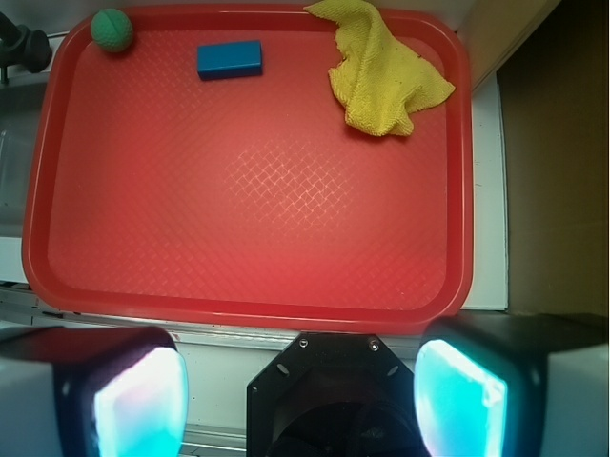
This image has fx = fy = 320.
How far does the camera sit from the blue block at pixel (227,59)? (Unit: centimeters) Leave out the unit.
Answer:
29.0
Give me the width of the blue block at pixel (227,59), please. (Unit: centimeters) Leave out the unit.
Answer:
3.3
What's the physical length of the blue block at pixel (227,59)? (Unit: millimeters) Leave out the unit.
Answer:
61
